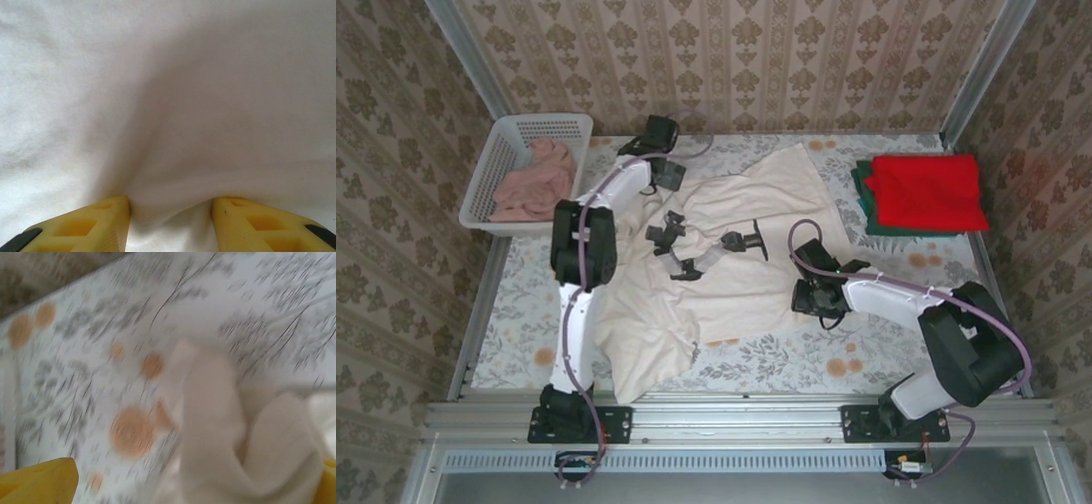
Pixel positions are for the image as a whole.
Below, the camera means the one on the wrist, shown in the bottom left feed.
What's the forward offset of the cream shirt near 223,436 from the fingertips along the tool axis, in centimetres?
It's 3.1 centimeters.
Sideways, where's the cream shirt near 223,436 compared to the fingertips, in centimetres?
Best guess: 2.3 centimeters right.
